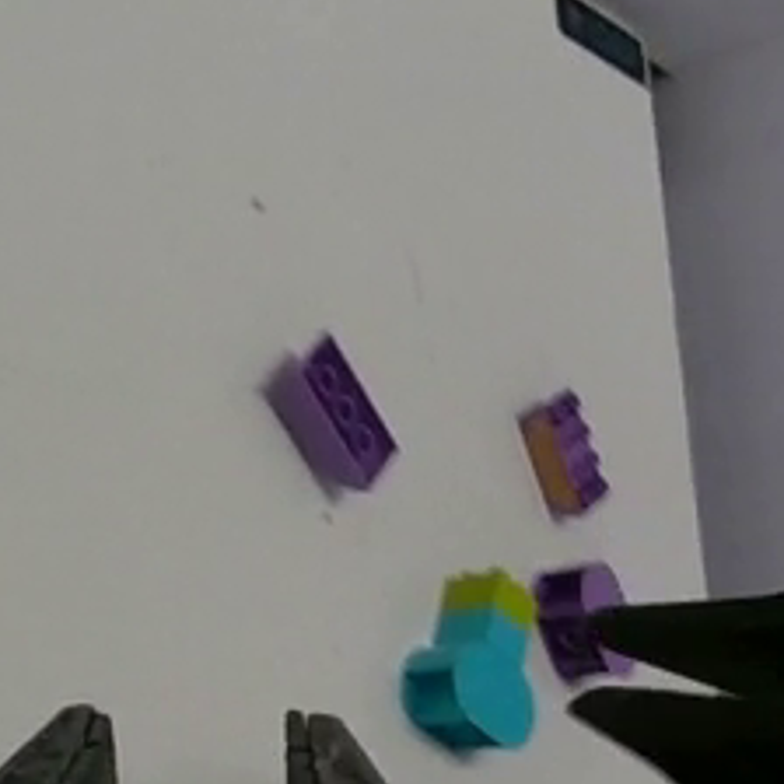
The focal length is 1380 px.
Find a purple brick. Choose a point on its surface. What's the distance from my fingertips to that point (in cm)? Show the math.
Where the fingertips would meet: at (197, 742), depth: about 14.9 cm
Purple brick: at (316, 397), depth: about 57.6 cm
Forward = object depth - fingertip depth = 57.6 - 14.9 = 42.7 cm
Right of the fingertips: about 3.5 cm
Down from the fingertips: about -9.6 cm
Total distance = sqrt(forward^2 + right^2 + down^2) = sqrt(42.7^2 + 3.5^2 + (-9.6)^2) = 43.9 cm
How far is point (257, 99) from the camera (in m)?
0.60
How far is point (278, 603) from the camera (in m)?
0.57
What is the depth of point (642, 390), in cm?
82.8
